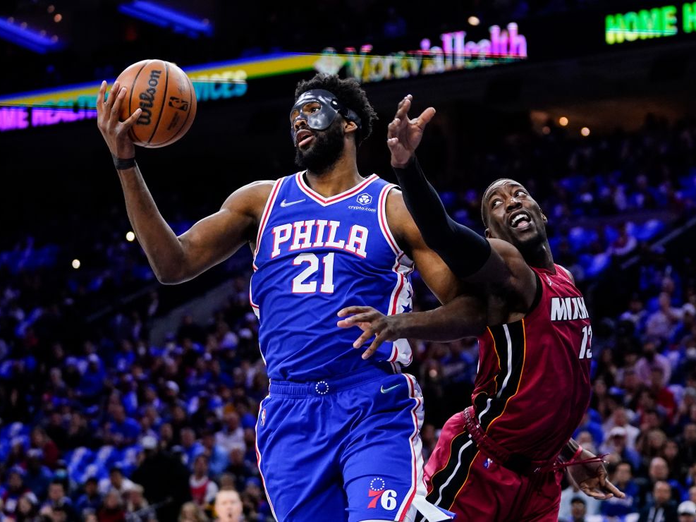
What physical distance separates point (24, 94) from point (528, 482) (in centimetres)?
1938

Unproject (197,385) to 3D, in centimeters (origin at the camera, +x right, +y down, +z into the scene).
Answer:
(-215, 178, 1532)

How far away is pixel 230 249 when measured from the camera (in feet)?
13.8

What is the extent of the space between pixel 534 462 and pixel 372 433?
1024mm

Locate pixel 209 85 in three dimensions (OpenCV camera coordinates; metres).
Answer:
(-2.64, -3.34, 20.42)

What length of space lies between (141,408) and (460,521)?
11098mm

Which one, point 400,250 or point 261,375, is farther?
point 261,375

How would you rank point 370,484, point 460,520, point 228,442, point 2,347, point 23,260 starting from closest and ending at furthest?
point 370,484 < point 460,520 < point 228,442 < point 2,347 < point 23,260

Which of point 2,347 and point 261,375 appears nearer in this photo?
point 261,375

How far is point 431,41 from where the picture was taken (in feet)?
59.4

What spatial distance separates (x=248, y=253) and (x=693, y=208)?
8.51 m

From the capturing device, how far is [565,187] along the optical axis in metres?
17.6

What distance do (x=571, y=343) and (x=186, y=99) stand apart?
1867mm

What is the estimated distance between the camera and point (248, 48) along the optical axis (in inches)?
798

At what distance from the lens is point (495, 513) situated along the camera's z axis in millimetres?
4432

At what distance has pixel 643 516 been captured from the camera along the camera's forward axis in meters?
8.85

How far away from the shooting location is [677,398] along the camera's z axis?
10.8m

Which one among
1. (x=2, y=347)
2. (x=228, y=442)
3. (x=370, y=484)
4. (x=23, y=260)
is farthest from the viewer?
(x=23, y=260)

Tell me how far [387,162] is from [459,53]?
4.62 metres

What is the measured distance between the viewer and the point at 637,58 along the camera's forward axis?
1894 centimetres

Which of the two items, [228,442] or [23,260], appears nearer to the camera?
[228,442]

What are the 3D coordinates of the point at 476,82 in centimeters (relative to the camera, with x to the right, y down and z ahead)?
(244, -340, 2031)

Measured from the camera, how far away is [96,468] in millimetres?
13226
